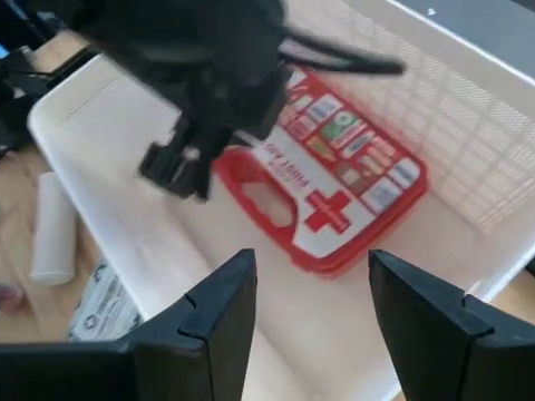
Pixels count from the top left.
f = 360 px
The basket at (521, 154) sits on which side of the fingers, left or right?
right

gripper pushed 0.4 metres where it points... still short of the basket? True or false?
False.

